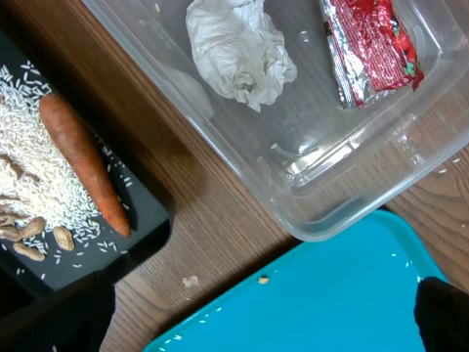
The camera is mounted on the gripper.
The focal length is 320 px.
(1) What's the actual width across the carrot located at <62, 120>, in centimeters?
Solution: about 2.1 centimeters
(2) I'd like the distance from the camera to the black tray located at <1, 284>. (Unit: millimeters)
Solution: about 284 millimeters
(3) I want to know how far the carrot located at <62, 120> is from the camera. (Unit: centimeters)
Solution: about 23.2 centimeters
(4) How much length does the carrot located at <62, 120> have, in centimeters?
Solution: about 12.7 centimeters
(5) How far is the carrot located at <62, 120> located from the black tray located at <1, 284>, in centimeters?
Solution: about 17.2 centimeters
